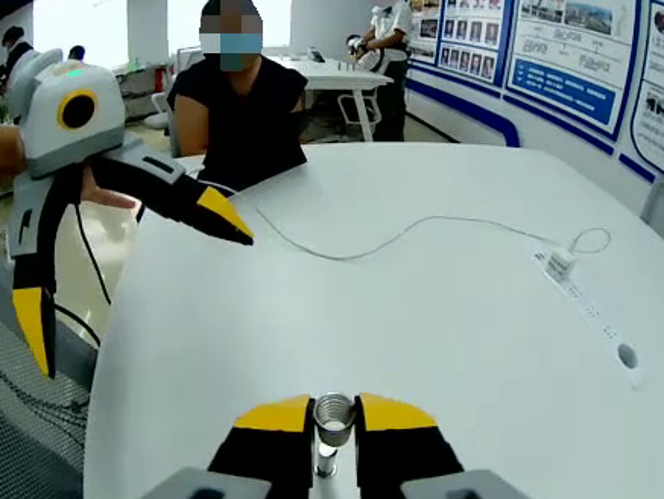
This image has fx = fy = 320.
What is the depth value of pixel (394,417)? 8.7 cm
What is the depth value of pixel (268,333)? 30.3 cm
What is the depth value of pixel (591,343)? 28.8 cm
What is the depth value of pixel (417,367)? 27.8 cm
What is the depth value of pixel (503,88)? 228.5 cm
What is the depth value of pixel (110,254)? 156.0 cm
